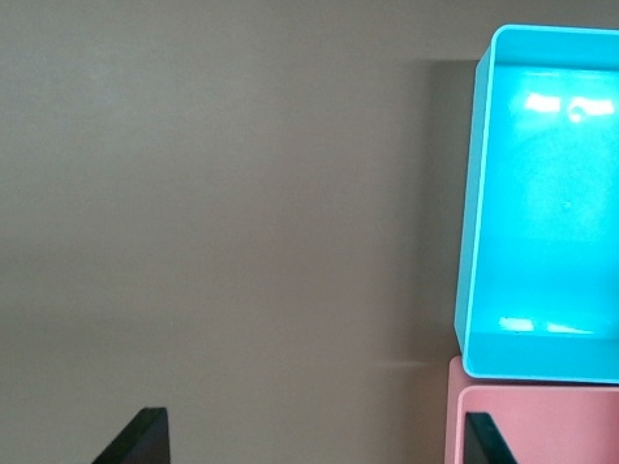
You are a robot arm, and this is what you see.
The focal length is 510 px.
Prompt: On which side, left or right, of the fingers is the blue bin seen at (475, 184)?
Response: right

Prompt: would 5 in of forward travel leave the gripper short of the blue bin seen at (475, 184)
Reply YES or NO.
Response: YES

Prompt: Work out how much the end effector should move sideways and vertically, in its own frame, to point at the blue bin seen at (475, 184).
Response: 5.0 in to the right; 2.9 in up

